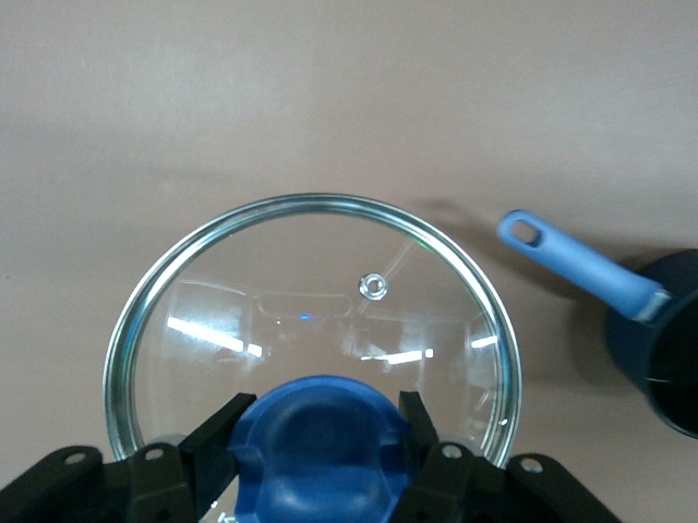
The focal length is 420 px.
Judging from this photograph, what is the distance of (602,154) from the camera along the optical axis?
401mm

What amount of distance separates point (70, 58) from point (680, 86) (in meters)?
0.571

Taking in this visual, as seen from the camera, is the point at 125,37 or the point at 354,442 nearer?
the point at 354,442

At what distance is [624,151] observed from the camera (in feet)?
1.309

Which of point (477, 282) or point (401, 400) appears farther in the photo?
point (477, 282)

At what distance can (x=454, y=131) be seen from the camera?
0.404m

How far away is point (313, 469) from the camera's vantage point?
0.132 meters

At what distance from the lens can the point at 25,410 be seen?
1.731 feet

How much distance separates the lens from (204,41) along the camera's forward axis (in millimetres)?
393

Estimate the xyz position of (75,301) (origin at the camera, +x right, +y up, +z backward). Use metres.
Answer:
(-0.317, -0.040, -0.480)

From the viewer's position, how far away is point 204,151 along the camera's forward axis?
422 millimetres

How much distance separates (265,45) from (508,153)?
25.2cm

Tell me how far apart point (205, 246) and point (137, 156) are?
12.42 inches

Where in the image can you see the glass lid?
(311, 316)

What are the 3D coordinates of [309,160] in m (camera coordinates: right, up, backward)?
(-0.043, 0.105, -0.419)

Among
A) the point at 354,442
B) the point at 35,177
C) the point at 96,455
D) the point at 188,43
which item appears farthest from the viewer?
the point at 35,177

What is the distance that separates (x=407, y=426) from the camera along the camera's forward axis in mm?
138

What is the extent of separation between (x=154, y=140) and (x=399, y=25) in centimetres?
26.2
